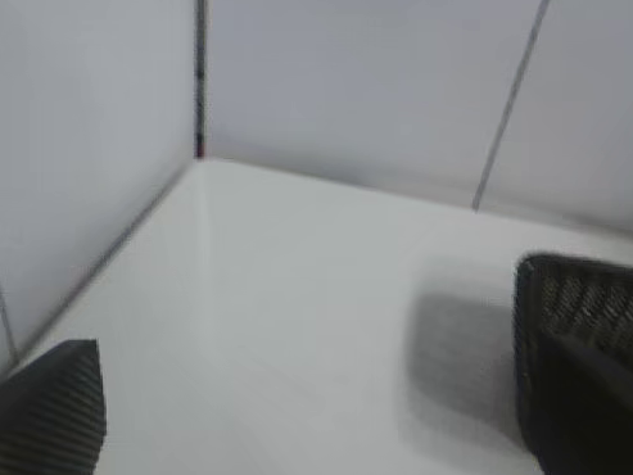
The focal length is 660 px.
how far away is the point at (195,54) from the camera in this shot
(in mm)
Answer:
Maybe 736 millimetres.
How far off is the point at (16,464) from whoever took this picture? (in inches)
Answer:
I'd estimate 3.6 inches.
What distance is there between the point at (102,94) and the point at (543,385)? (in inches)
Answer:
My estimate is 20.3 inches.
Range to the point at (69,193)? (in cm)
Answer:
It's about 54.2 centimetres away.
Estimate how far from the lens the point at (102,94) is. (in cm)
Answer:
56.0 centimetres, roughly.
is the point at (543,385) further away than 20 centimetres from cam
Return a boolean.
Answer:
False
